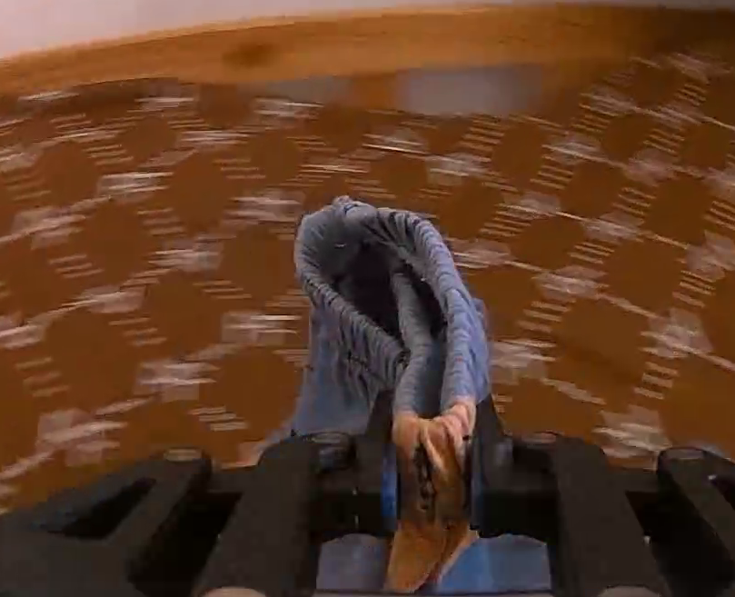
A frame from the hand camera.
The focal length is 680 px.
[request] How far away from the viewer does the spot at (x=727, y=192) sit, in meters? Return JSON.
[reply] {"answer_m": 0.431}
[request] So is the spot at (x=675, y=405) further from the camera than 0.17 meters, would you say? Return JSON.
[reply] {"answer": true}
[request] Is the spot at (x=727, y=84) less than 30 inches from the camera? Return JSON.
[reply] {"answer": true}
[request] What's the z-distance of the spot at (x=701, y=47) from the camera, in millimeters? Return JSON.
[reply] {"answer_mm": 538}
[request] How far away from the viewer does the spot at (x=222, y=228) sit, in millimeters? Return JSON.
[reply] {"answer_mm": 456}
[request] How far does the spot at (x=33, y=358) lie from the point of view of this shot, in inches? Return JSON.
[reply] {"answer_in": 13.1}
